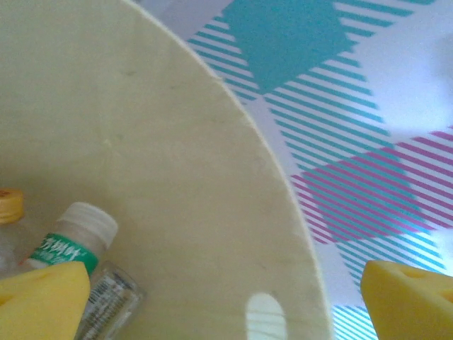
Input: Suppose a fan blew on the bin located at (118, 122) from the side that faces the centre of the picture. Which way would it get pushed, left or right?
Output: left
Input: Does hugging the left side of the frame give less or more clearance from the bin located at (118, 122) than hugging the right side?
Output: less
